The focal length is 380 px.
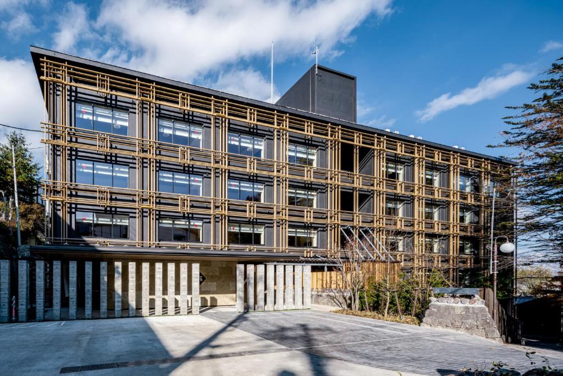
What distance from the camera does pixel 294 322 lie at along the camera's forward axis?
18.0 meters

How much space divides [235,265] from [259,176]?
6742mm

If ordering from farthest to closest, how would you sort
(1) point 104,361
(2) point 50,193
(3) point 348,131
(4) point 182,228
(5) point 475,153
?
1. (5) point 475,153
2. (3) point 348,131
3. (4) point 182,228
4. (2) point 50,193
5. (1) point 104,361

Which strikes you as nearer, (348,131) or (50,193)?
(50,193)

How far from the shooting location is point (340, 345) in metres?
12.9

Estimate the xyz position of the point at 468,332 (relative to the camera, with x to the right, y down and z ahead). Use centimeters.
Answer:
(756, 584, 1559)

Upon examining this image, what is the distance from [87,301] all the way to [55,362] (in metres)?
10.0

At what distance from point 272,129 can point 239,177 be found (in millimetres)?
4766

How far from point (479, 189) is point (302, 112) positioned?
22654 mm

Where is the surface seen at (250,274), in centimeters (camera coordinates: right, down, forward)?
(-190, 530, 2348)

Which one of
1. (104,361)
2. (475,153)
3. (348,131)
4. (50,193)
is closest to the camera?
(104,361)

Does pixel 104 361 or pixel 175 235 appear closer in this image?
pixel 104 361

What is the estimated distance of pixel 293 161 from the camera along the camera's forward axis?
101ft

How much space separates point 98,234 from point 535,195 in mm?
29372

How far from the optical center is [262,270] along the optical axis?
23984 mm

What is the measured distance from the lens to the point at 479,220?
131ft

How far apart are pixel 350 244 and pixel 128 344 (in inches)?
700

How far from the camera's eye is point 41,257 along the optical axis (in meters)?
24.4

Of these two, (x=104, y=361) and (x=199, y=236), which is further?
(x=199, y=236)

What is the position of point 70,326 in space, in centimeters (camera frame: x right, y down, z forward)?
(-931, 610, 1695)

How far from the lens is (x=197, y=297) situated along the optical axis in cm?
2208

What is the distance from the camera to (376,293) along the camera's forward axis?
70.2ft

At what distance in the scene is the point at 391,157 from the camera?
1396 inches
